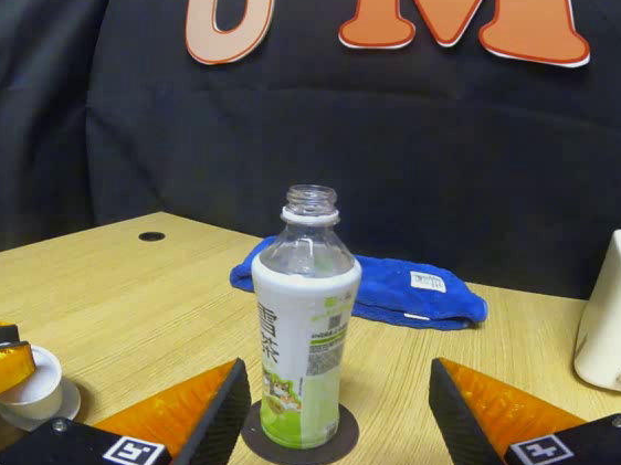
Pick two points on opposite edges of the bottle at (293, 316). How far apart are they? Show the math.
True size ≈ 5.0 cm
Edges: (259, 316), (350, 316)
Size in pixels = 350 - 259 = 91 px
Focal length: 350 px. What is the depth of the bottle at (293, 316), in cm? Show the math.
Depth = focal length · true size / size in pixels = 350 · 5.0 / 91 = 19.2 cm
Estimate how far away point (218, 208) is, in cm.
79.4
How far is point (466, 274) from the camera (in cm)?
56.3
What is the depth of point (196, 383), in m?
0.116
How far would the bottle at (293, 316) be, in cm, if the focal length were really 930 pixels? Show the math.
Depth = focal length · true size / size in pixels = 930 · 5.0 / 91 = 51.1 cm
